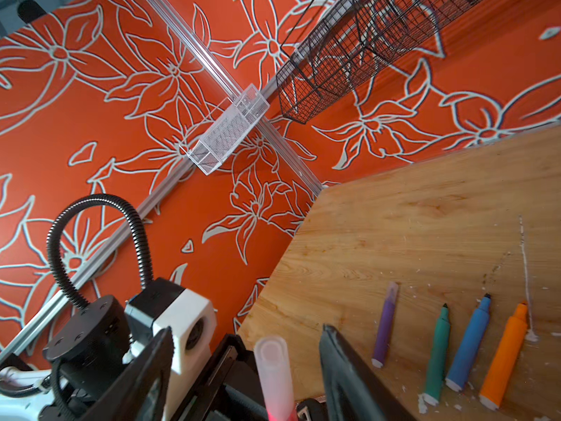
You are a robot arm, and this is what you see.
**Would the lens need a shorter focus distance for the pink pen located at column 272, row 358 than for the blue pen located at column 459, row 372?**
yes

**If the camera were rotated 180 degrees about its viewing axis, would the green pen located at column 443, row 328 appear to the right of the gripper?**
no

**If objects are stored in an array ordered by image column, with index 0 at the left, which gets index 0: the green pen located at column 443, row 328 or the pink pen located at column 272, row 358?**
the pink pen

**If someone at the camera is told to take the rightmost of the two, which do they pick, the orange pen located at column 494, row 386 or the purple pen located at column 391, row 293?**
the orange pen

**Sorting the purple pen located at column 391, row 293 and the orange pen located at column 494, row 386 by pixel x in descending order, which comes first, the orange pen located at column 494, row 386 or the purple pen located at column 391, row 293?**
the orange pen

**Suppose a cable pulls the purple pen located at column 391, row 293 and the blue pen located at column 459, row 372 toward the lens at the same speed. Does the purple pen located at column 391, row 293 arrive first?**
no

